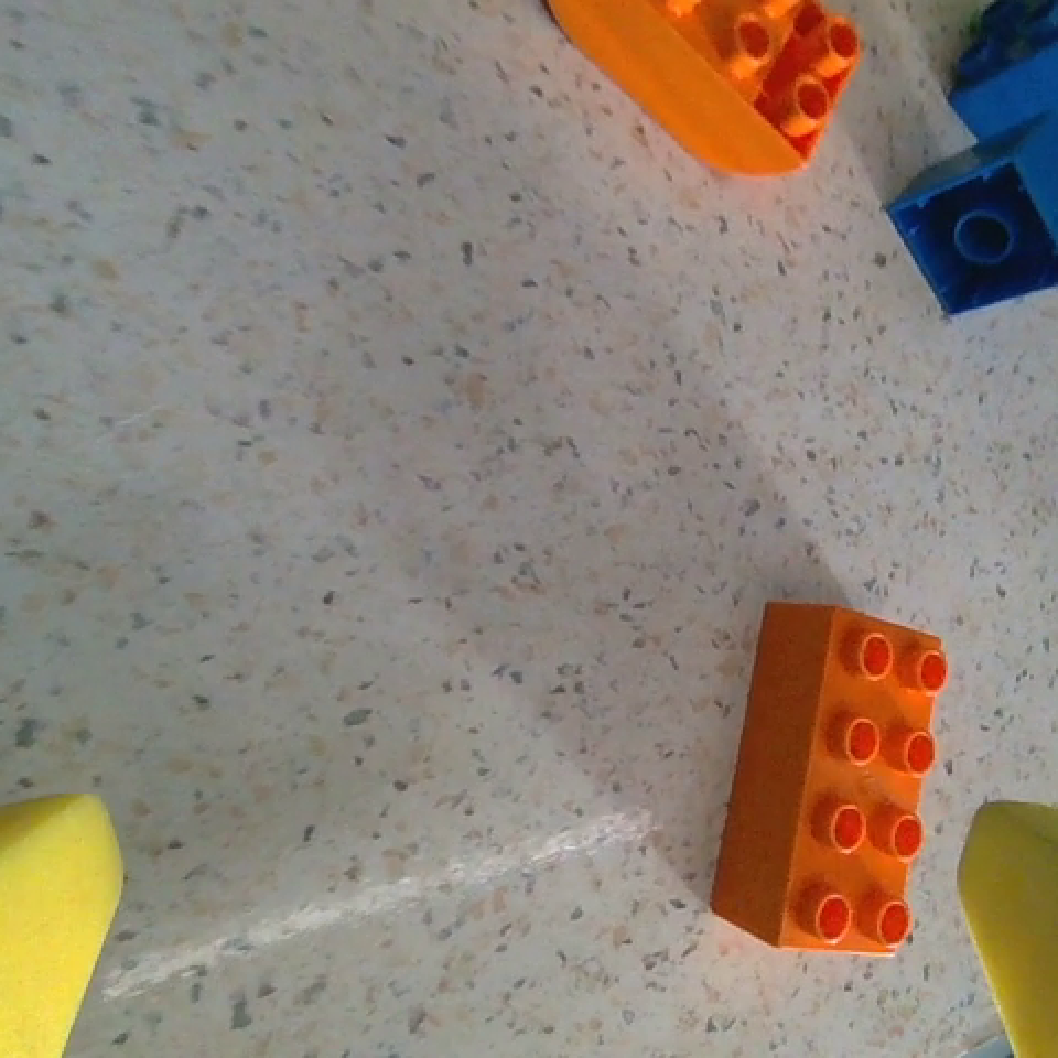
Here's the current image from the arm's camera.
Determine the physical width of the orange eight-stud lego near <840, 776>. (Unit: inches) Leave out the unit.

1.4

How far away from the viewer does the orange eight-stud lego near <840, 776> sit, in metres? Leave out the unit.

0.162

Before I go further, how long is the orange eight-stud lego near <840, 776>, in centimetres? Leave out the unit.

6.3

